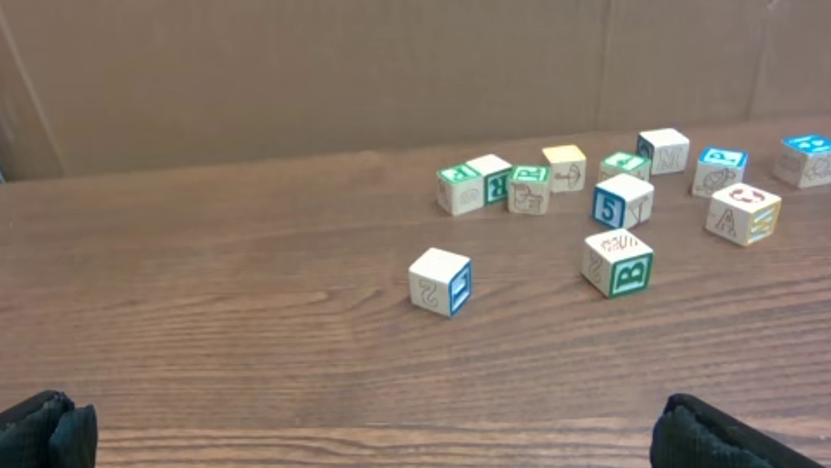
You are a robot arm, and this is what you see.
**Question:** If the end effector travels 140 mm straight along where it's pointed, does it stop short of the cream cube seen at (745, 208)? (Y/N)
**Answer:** Y

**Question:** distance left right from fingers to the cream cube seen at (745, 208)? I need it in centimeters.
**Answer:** 26.9 right

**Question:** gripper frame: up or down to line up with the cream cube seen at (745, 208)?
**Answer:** down

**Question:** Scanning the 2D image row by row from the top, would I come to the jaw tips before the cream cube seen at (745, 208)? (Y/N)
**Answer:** N

